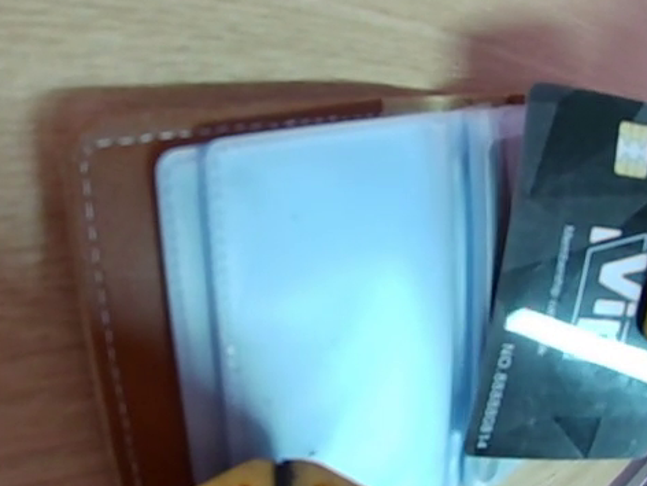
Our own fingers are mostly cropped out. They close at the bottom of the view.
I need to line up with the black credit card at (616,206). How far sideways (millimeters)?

right: 70 millimeters

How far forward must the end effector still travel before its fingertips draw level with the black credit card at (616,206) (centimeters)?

3.5 centimeters

